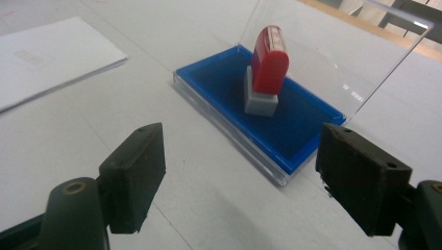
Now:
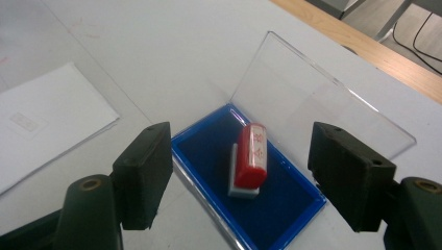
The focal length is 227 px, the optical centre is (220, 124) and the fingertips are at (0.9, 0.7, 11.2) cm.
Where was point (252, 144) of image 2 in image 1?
[271, 37]
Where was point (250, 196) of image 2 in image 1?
[269, 109]
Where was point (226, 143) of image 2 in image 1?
[238, 73]
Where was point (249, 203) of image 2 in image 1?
[268, 119]
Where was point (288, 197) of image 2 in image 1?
[306, 116]
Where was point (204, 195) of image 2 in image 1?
[222, 112]
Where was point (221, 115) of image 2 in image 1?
[230, 54]
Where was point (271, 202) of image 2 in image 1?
[290, 120]
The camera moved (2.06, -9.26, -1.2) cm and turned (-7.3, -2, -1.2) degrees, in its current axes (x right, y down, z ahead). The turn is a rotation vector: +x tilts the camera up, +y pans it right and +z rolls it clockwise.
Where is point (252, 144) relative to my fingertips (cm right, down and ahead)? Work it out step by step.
Same point in image 1: (271, 37)
Lens distortion: small
Without the rotation = (271, 37) rotated by (7.3, 2, 1.2) degrees = (285, 2)
Disparity in y = 2 - 144 = -142 px
Pixels from centre = 2 - 124 = -122 px
Depth = (focal length * move down - pixels from centre * move ahead) / disparity = (227 * (-9.26) - (-122) * (-1.2)) / (-142) = (-2102.02 - 146.4) / (-142) = -2248.42 / (-142) = 15.8 cm
Right of the camera = (x - centre x) * depth / focal length = (252 - 220) * 15.8 / 227 = 2.2 cm
Down from the camera = (y - centre y) * depth / focal length = (144 - 124) * 15.8 / 227 = 1.4 cm
From the fingertips = (right, down, depth) - fingertips = (2.2, 1.4, 15.8) - (0.9, 0.7, 11.2) = (1.3, 0.7, 4.6) cm
Between the fingers? no
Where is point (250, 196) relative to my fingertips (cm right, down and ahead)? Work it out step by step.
Same point in image 1: (269, 109)
Lens distortion: small
Without the rotation = (269, 109) rotated by (7.3, 2, 1.2) degrees = (279, 80)
Disparity in y = 80 - 196 = -116 px
Pixels from centre = 80 - 124 = -44 px
Depth = (focal length * move down - pixels from centre * move ahead) / disparity = (227 * (-9.26) - (-44) * (-1.2)) / (-116) = (-2102.02 - 52.8) / (-116) = -2154.82 / (-116) = 18.6 cm
Right of the camera = (x - centre x) * depth / focal length = (250 - 220) * 18.6 / 227 = 2.5 cm
Down from the camera = (y - centre y) * depth / focal length = (196 - 124) * 18.6 / 227 = 5.9 cm
From the fingertips = (right, down, depth) - fingertips = (2.5, 5.9, 18.6) - (0.9, 0.7, 11.2) = (1.6, 5.2, 7.4) cm
Between the fingers? no
